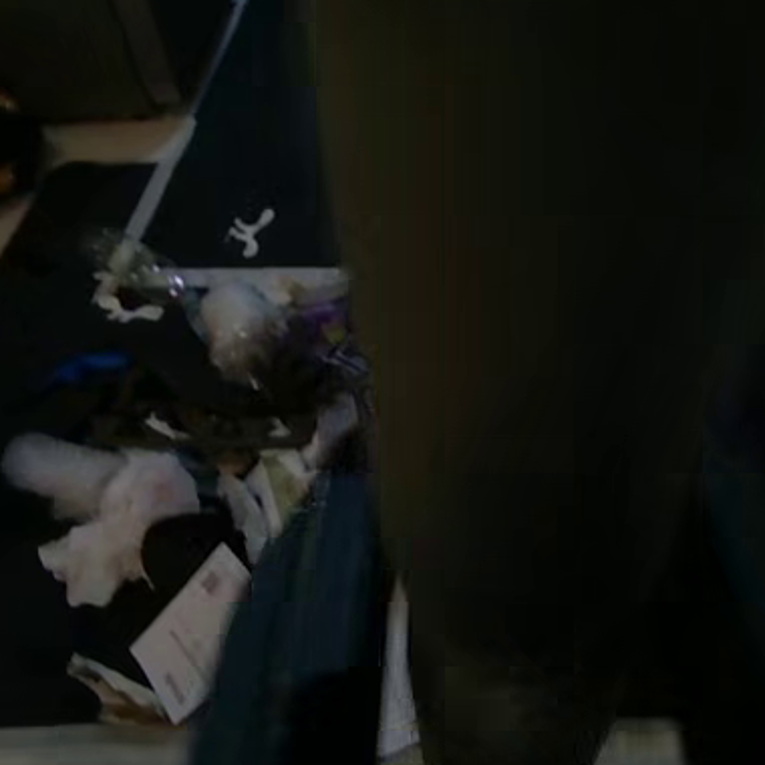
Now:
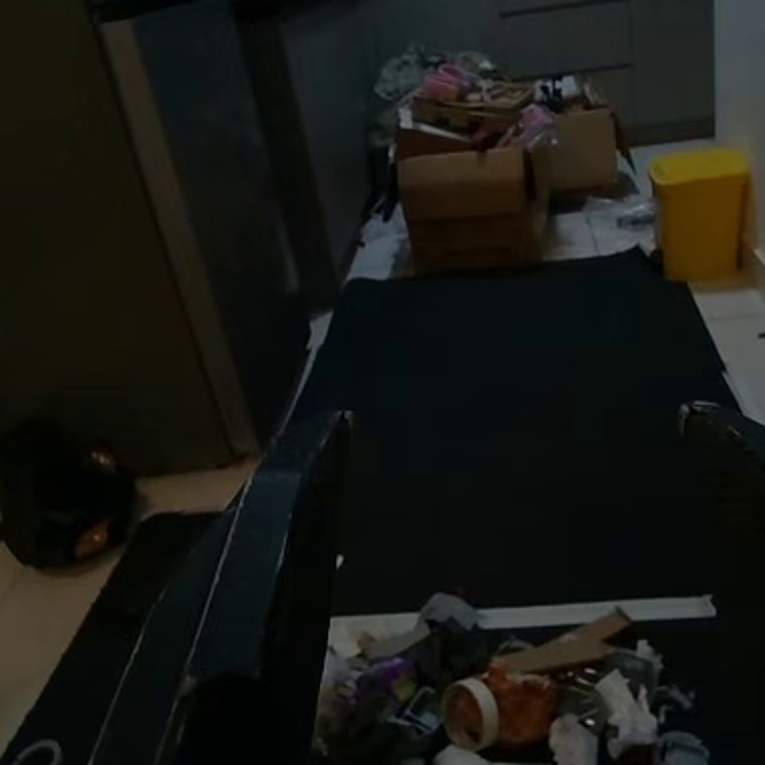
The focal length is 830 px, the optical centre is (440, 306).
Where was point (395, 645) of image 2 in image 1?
[325, 294]
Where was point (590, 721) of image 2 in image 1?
hidden
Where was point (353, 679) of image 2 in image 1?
[284, 321]
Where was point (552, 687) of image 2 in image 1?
hidden
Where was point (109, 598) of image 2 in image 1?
[22, 243]
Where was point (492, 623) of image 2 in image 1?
hidden
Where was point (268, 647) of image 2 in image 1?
on the gripper
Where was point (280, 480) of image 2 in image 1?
on the gripper
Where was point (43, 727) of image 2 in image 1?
out of view
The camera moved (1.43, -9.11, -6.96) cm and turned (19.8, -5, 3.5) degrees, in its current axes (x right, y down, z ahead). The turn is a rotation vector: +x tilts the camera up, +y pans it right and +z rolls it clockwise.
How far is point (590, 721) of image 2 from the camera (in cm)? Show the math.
Match in image 1: hidden, so can't triangulate
Depth by eye ≈ 99.4 cm
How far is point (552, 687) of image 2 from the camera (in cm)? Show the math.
Match in image 1: hidden, so can't triangulate
Depth by eye ≈ 103.2 cm
